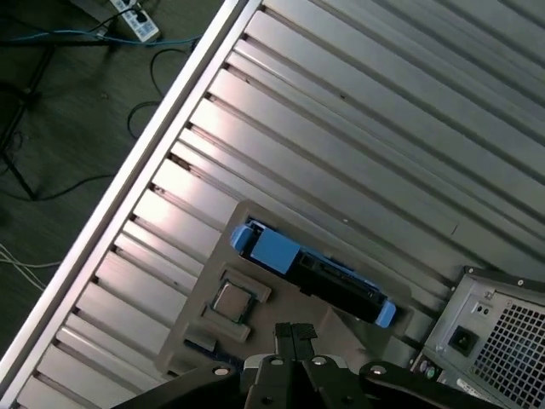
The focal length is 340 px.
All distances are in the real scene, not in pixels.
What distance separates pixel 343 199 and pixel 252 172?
0.350 ft

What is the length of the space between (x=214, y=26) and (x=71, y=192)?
105.2cm

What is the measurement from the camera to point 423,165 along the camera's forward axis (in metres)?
0.385

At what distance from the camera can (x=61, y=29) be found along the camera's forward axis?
115.6cm

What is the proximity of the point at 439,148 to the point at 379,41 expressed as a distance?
142 mm

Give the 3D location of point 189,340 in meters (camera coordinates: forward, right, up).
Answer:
(0.340, -0.082, -0.133)

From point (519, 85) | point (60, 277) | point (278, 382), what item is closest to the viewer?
point (278, 382)

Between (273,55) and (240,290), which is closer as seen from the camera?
(240,290)

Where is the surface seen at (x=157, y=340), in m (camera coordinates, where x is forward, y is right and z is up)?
(0.370, -0.125, -0.145)

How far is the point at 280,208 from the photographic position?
1.240 feet

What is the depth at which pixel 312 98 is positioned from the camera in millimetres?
385

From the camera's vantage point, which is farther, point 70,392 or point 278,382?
point 70,392

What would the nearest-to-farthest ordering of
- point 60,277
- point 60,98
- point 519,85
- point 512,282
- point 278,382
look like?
point 278,382 < point 512,282 < point 60,277 < point 519,85 < point 60,98

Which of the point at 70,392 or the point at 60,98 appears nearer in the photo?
the point at 70,392

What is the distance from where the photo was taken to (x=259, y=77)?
1.257ft

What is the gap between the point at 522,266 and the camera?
385 millimetres

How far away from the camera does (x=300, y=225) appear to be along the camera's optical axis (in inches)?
14.83

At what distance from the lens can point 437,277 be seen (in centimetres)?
38.3

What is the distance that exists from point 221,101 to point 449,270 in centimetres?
32.2

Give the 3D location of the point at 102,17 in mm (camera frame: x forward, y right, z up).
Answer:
(1184, -595, 677)

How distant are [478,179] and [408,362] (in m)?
0.223

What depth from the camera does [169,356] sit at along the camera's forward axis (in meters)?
0.356

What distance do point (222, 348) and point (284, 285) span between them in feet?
0.310
